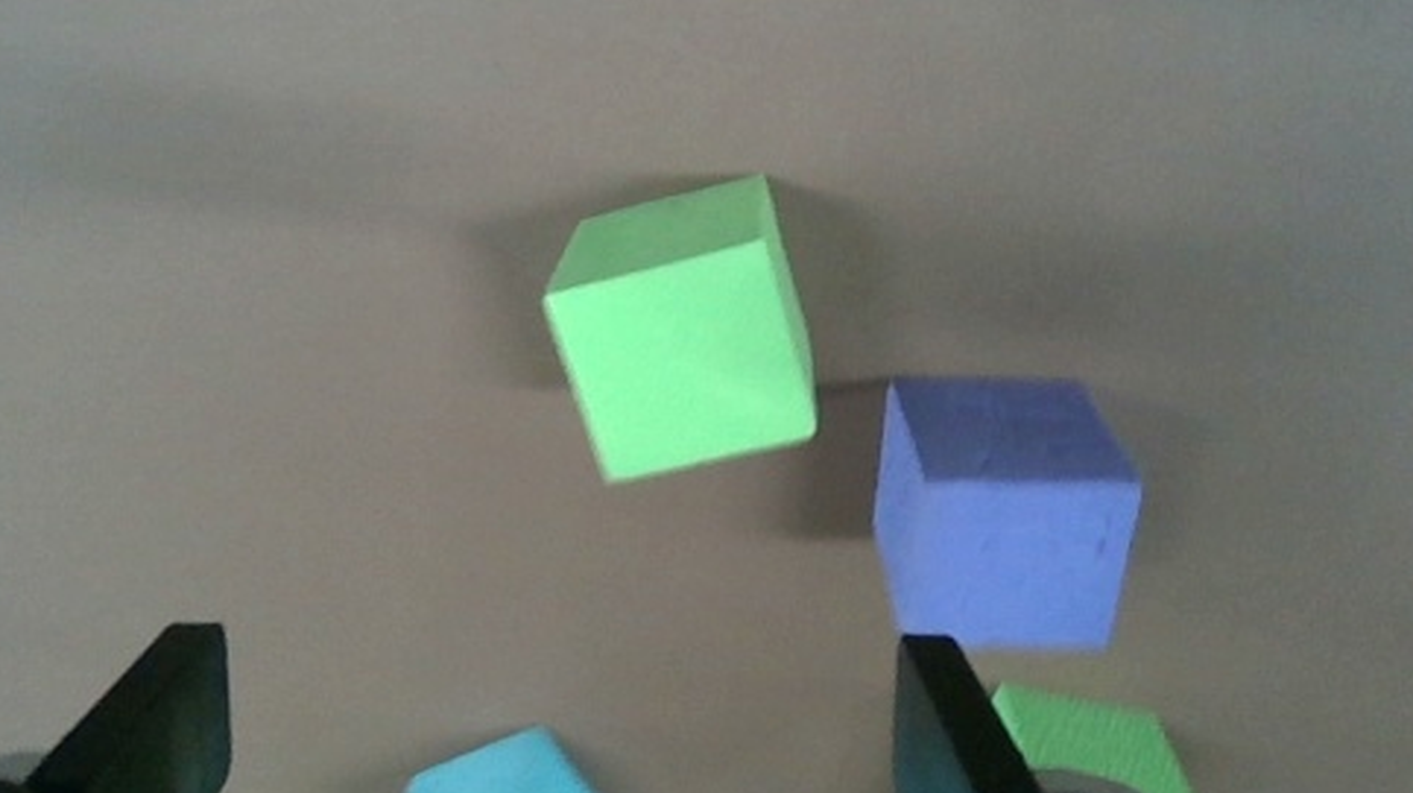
(1) If the camera image is displayed rotated a half-turn, which side, left or right, would the green block at pixel [674, 314] be on relative to the purple block at pixel [1007, 504]?
1: left 2: right
Solution: 2
(2) Is the list [the green block at pixel [674, 314], the purple block at pixel [1007, 504]] already sorted by image x from smallest to largest, with x growing rightward?
1: no 2: yes
Solution: 2
